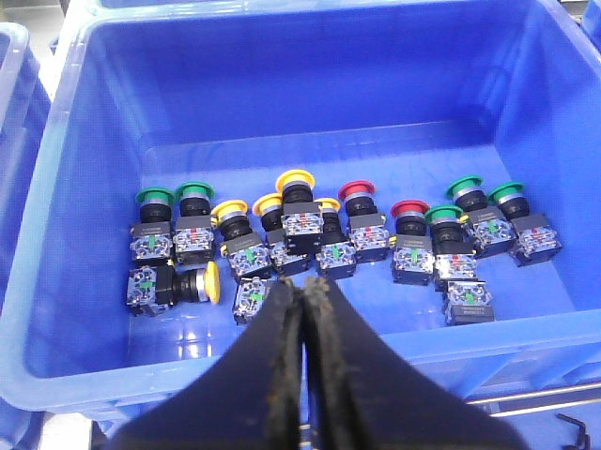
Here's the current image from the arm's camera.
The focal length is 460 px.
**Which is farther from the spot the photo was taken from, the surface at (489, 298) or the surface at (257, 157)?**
The surface at (257, 157)

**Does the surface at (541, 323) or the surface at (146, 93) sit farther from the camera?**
The surface at (146, 93)

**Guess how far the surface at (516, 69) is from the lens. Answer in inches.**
18.5 inches

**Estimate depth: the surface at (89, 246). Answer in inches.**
13.3 inches

